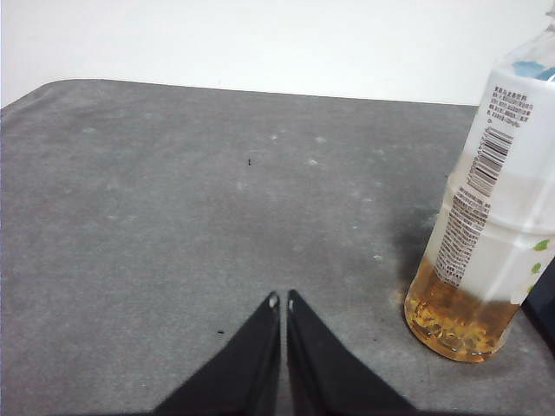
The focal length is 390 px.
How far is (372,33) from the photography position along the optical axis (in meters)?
0.65

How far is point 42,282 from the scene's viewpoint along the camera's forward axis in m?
0.28

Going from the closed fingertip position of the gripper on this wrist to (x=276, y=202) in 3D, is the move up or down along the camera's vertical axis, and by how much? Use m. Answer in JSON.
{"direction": "up", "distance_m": 0.036}

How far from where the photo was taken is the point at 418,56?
676 mm

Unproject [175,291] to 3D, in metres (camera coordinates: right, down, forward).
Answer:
(-0.078, 0.060, 0.284)

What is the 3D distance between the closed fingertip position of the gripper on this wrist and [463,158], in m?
0.14

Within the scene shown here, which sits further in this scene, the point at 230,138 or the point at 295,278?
the point at 230,138

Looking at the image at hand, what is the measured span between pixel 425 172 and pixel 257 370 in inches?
17.34

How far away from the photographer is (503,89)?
17.7 centimetres

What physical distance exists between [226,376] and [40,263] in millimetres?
281

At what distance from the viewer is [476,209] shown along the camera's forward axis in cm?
20.2

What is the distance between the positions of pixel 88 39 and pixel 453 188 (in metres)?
0.65

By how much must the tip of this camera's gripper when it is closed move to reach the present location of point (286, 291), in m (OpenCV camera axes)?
(0.001, 0.032, 0.169)

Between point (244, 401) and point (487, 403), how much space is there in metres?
0.22

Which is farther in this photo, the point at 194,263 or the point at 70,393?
the point at 194,263

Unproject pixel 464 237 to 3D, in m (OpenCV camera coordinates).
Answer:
(0.097, 0.016, 0.212)

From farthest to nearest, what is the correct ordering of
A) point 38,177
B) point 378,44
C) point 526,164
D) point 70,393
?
1. point 378,44
2. point 38,177
3. point 70,393
4. point 526,164

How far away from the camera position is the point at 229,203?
388 millimetres

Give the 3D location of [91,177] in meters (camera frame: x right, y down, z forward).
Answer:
(-0.200, -0.033, 0.411)

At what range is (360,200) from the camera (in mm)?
410

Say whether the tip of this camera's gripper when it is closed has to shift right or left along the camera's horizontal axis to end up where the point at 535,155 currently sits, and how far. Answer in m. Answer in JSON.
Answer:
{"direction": "right", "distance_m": 0.111}

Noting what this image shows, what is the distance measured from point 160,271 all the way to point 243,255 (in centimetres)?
6.5

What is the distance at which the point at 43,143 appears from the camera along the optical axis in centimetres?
46.9

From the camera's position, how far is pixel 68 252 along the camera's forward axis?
1.020ft

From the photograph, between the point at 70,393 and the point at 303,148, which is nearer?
the point at 70,393

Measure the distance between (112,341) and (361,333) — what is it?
15.9 centimetres

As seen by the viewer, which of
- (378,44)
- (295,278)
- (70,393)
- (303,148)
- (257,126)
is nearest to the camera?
(70,393)
